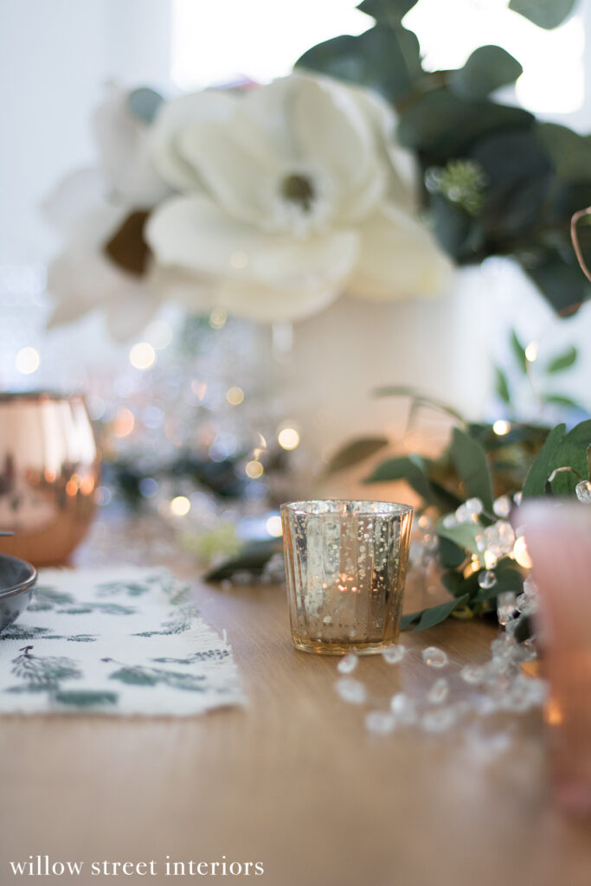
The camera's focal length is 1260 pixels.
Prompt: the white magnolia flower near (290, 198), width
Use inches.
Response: Best guess: 8.0 inches.

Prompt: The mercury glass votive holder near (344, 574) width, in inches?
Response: I'd put it at 2.2 inches.

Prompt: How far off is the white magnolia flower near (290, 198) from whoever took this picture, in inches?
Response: About 32.7 inches from the camera.

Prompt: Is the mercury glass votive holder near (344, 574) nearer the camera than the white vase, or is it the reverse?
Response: The mercury glass votive holder.

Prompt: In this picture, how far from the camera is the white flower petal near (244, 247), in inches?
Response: Estimated at 32.4 inches.

